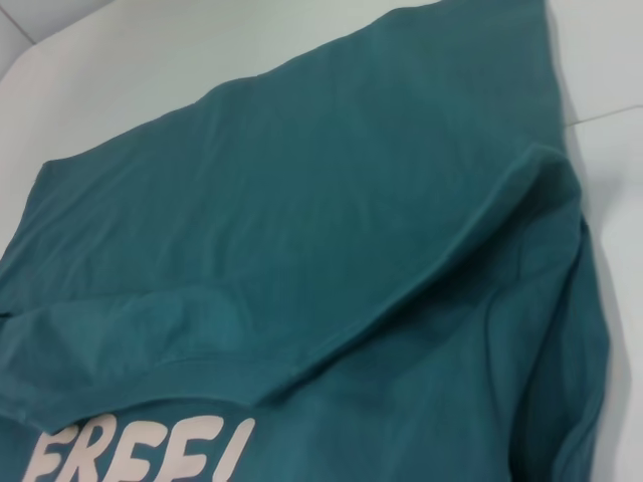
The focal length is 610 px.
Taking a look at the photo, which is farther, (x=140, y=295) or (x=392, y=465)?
(x=140, y=295)

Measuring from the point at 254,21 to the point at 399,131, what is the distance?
32.3 centimetres

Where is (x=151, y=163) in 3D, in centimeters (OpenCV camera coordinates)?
(-16.3, -7.5, 56.7)

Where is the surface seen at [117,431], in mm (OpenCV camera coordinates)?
(-124, 111, 363)

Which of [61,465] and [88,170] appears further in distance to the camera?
[88,170]

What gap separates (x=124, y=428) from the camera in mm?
362

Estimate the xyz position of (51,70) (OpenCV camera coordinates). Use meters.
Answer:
(-0.417, -0.262, 0.932)

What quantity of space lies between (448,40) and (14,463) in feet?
1.341

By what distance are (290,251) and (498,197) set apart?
0.448 feet

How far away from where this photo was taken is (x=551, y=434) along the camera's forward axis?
0.241 m

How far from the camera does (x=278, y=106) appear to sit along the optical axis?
0.509 meters

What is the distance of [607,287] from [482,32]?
9.10 inches

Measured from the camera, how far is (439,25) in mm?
458

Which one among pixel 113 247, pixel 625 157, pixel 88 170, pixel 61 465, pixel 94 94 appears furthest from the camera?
pixel 94 94

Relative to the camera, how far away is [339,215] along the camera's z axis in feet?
1.256

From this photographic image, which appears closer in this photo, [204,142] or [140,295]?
[140,295]

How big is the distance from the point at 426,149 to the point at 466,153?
0.097 ft

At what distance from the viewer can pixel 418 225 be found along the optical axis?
1.121 ft

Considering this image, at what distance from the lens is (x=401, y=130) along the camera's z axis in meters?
0.406

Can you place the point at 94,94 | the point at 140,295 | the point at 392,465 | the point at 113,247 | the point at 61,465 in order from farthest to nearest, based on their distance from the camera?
the point at 94,94 > the point at 113,247 > the point at 140,295 > the point at 61,465 > the point at 392,465

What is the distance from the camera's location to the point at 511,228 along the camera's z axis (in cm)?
31.1

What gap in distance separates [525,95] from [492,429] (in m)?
0.211

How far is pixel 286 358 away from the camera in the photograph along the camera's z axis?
1.075ft
